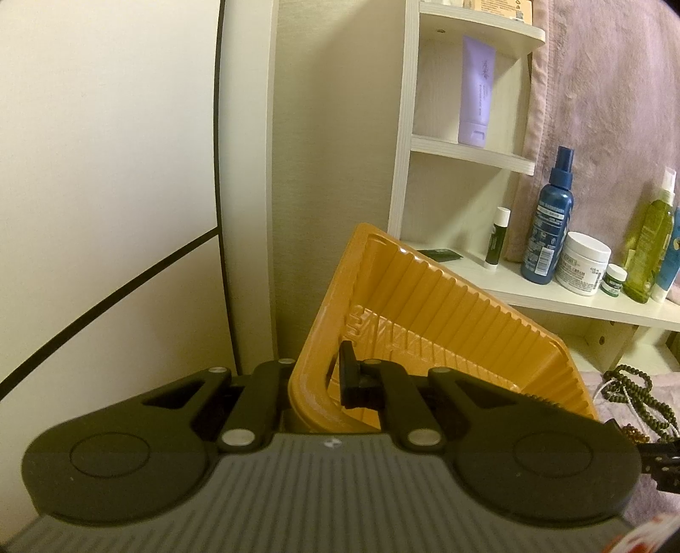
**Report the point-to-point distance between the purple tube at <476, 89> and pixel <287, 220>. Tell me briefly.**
Around 28.3 centimeters, point to point.

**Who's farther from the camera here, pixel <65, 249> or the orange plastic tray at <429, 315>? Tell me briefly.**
Looks like the orange plastic tray at <429, 315>.

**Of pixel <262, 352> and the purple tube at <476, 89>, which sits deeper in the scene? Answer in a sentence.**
Pixel <262, 352> is further away.

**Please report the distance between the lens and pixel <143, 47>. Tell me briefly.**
18.6 centimeters from the camera.

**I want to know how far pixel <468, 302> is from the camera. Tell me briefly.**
26.5 centimeters or so.

